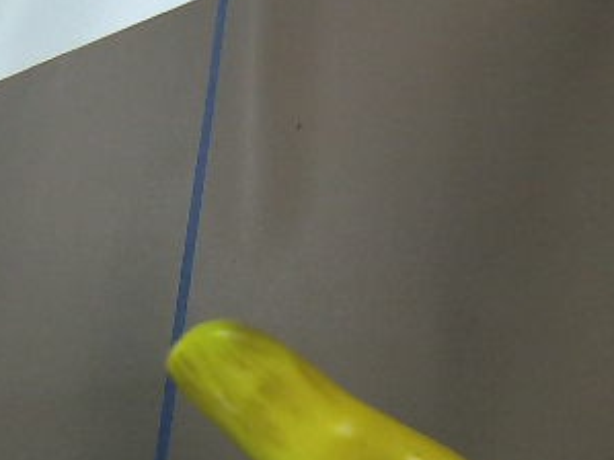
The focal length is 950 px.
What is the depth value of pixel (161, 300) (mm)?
I'd estimate 667 mm.
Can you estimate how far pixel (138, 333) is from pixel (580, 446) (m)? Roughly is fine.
About 0.34 m apart.
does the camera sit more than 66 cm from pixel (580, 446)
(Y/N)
N
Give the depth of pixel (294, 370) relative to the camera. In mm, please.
159 mm or so.
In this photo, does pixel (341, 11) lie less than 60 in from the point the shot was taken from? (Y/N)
Y
